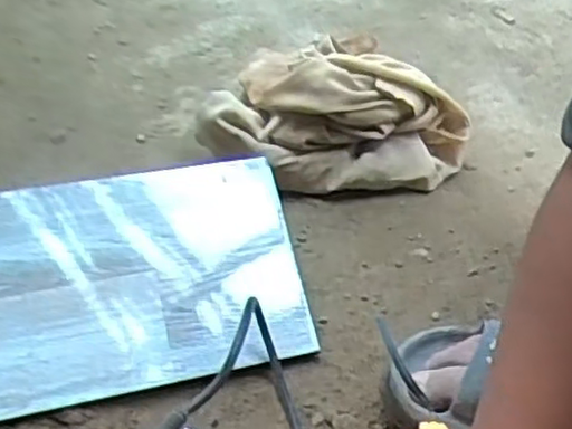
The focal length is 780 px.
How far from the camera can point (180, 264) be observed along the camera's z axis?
2.186 feet

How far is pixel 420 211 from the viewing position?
0.797 m

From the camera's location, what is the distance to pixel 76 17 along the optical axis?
1.113 metres

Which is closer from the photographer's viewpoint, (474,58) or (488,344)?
(488,344)

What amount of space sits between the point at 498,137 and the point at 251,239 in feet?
1.196

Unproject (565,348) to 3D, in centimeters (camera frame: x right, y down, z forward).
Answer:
(12.0, 5.7, 33.0)

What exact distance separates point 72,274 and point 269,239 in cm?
17.0

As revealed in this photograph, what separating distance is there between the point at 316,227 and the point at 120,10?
1.731 ft

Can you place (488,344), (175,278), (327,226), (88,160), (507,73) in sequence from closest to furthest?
1. (488,344)
2. (175,278)
3. (327,226)
4. (88,160)
5. (507,73)

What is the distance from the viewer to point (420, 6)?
3.771 ft

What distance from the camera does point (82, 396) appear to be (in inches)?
24.23

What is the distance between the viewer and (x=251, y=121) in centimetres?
78.1

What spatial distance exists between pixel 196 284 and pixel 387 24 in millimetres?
589

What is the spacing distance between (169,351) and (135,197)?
138 millimetres

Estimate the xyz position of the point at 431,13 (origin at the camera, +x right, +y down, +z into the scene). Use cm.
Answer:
(21.1, -29.0, 112.1)

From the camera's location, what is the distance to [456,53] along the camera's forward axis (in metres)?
1.032

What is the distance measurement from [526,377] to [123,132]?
0.665m

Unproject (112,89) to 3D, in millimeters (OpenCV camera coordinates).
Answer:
(-213, -153, 966)

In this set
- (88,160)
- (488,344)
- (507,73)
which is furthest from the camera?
(507,73)

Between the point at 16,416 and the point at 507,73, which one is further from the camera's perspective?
the point at 507,73

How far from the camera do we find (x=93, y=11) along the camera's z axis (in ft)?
3.702

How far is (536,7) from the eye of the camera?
1.132 meters

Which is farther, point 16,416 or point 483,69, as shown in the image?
point 483,69
